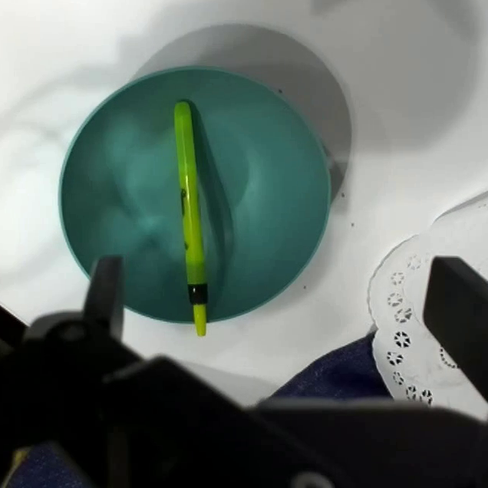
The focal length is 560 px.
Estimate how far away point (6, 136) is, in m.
0.388
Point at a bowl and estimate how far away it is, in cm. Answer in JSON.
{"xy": [263, 178], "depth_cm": 40.6}
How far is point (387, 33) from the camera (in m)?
0.387
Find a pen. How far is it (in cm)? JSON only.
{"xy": [181, 114], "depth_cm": 38.1}
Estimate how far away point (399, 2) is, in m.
0.380
